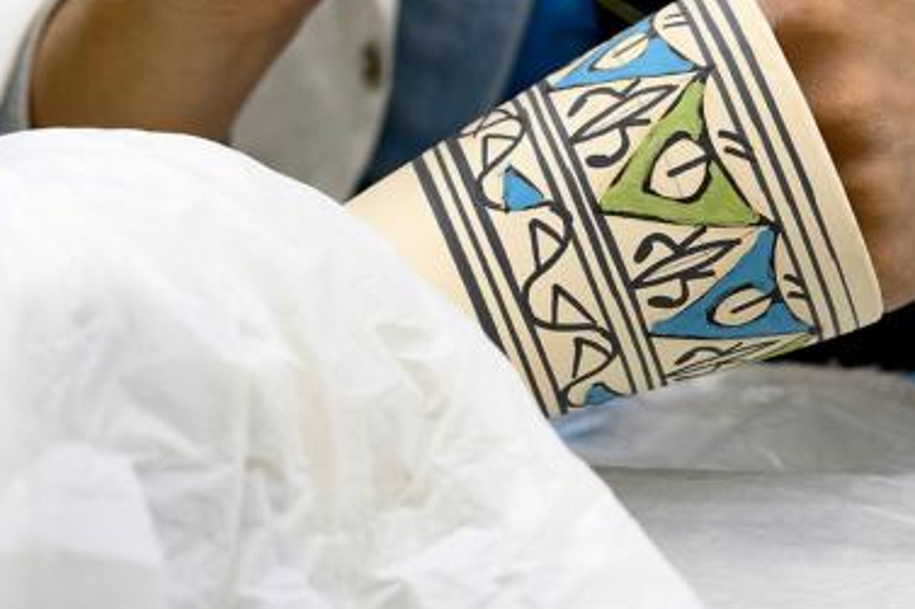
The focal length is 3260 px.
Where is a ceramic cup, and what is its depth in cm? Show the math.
Location: (641, 209)
Endpoints: (399, 248), (840, 185)
Apparent size = sqrt((840 - 399)^2 + (248 - 185)^2) = 445 px
Actual size ≈ 8.5 cm
Depth = focal length * actual size / apparent size = 3260 * 8.5 / 445 = 62.3 cm
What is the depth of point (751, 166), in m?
0.62
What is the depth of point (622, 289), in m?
0.62
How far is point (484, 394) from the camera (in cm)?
55.3
